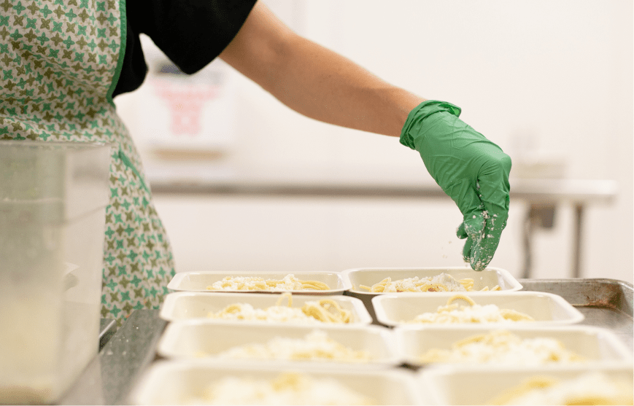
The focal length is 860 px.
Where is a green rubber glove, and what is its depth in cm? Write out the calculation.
Pixel: (463, 174)
Endpoints: (428, 101), (497, 247)
Apparent span = sqrt((497 - 428)**2 + (247 - 101)**2) = 161 px
Physical span ~ 17.7 cm
Distance from the camera = focal length * physical span / apparent span = 860 * 17.7 / 161 = 94.5 cm
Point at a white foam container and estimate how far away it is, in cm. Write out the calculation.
Pixel: (205, 374)
Endpoints: (139, 380), (415, 383)
Apparent span = sqrt((415 - 139)**2 + (383 - 380)**2) = 276 px
Physical span ~ 20.7 cm
Distance from the camera = focal length * physical span / apparent span = 860 * 20.7 / 276 = 64.5 cm
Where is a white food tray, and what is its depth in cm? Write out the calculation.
Pixel: (243, 335)
Endpoints: (162, 337), (394, 346)
Apparent span = sqrt((394 - 162)**2 + (346 - 337)**2) = 232 px
Physical span ~ 19.7 cm
Distance from the camera = focal length * physical span / apparent span = 860 * 19.7 / 232 = 73.0 cm
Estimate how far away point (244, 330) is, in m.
0.731
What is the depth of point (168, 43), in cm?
106.2
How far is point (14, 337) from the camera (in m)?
0.635
